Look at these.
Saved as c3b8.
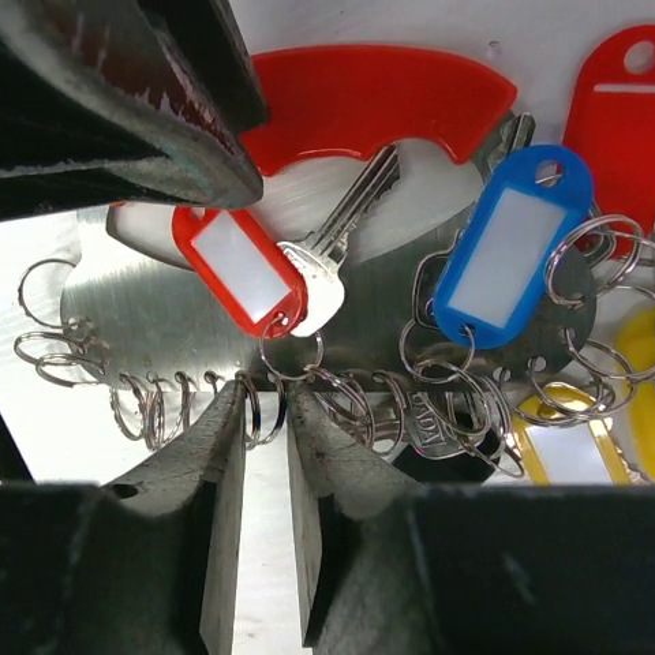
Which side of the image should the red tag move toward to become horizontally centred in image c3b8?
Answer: left
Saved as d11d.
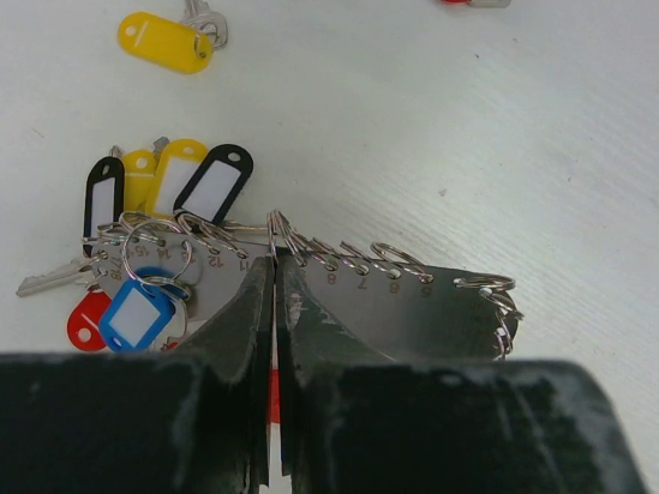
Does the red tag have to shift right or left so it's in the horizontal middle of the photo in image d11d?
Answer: right
